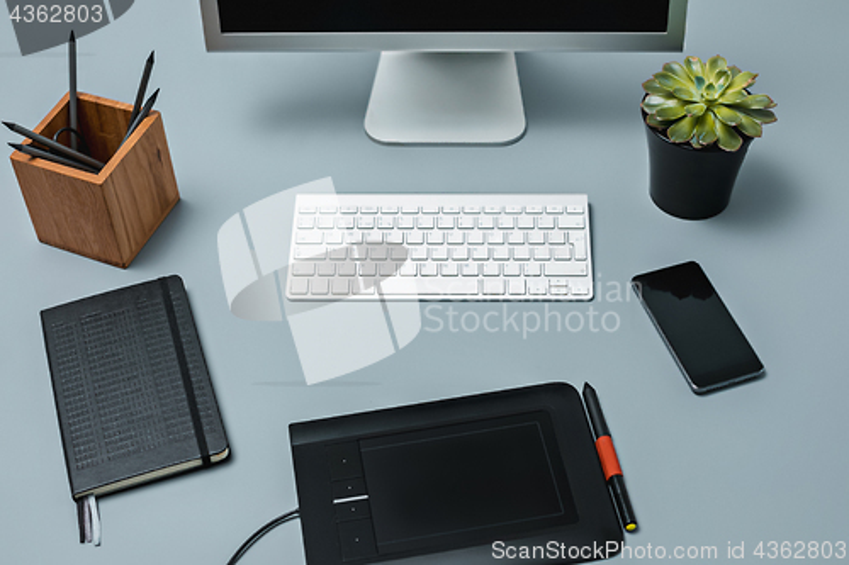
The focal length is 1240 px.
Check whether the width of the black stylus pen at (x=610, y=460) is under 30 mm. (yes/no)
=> Yes
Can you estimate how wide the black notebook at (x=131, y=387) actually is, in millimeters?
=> Around 133 mm
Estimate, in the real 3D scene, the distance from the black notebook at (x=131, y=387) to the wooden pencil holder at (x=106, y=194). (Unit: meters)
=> Around 0.173 m
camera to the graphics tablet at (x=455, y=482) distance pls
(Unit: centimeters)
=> Around 101.0 cm
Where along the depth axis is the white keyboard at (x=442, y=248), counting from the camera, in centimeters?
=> Around 115.8 cm
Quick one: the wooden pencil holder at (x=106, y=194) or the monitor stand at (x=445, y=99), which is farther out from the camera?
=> The monitor stand
